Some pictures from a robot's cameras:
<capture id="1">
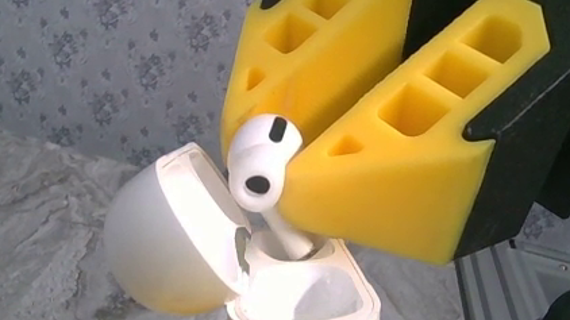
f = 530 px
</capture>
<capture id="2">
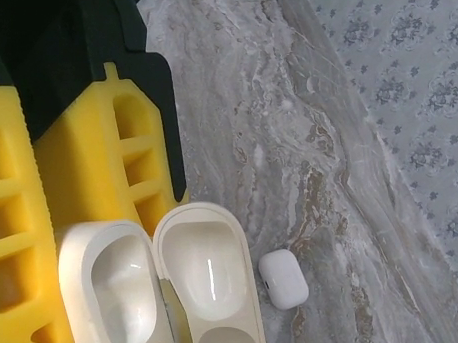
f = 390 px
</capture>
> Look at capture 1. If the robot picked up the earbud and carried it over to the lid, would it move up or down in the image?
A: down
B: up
A: down
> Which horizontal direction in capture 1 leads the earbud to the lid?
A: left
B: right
A: left
